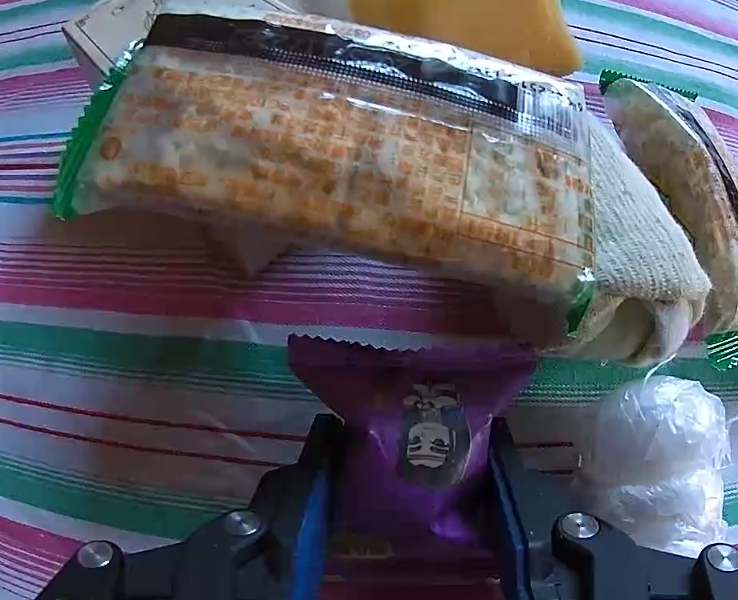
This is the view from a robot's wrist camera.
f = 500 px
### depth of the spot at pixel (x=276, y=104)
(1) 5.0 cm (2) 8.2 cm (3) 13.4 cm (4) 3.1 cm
2

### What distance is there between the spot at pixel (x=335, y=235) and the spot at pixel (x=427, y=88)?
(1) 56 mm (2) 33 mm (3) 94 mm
2

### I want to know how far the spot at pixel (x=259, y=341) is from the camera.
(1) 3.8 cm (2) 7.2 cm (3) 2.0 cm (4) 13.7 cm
4

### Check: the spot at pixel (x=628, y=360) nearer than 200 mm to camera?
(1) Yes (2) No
1

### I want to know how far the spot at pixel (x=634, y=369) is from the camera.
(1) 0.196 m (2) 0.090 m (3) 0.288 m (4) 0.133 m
4

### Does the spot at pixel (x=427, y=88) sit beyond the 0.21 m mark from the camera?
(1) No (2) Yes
1

